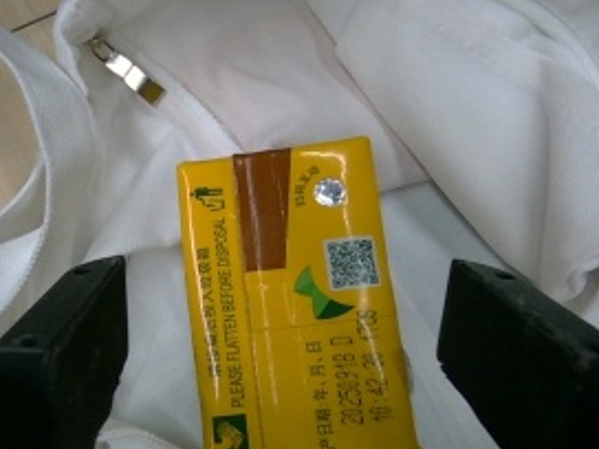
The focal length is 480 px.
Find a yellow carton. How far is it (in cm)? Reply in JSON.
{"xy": [300, 366], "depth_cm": 8.8}
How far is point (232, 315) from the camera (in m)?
0.09
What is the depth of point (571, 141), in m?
0.16
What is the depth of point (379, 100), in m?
0.20
